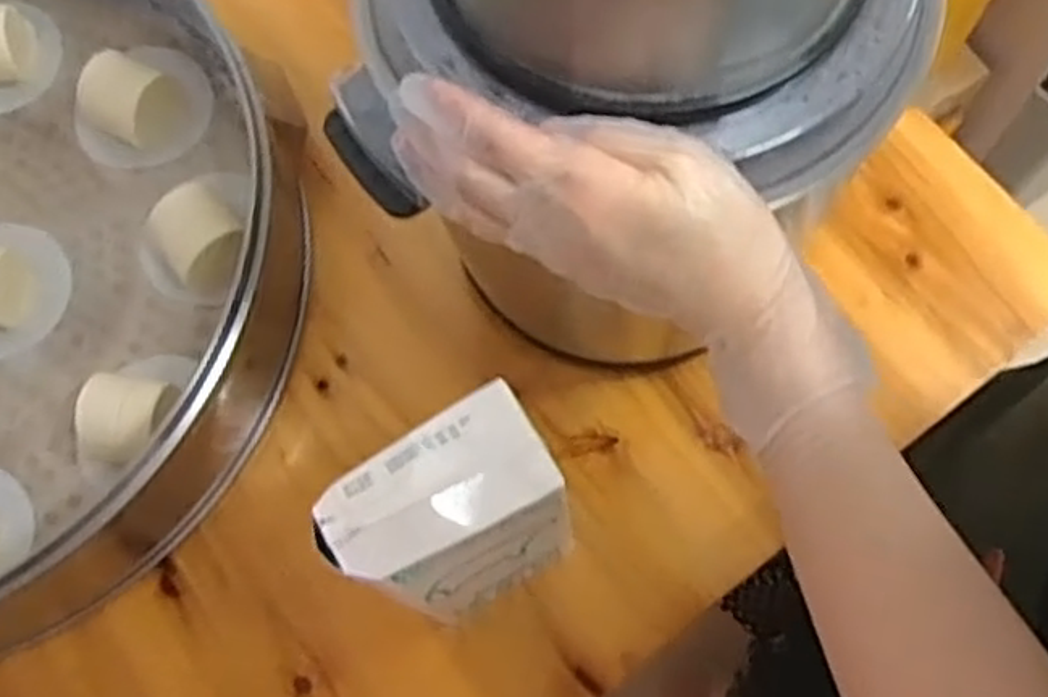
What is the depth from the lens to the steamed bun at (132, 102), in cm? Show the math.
Edges: (80, 72), (186, 126)
Physical span parallel to the image plane ≈ 8.1 cm
Apparent span = √((186 − 80)² + (126 − 72)²) = 119 px
Focal length ≈ 1030 px
Depth = focal length × physical span ÷ apparent span = 1030 × 8.1 ÷ 119 = 70.1 cm
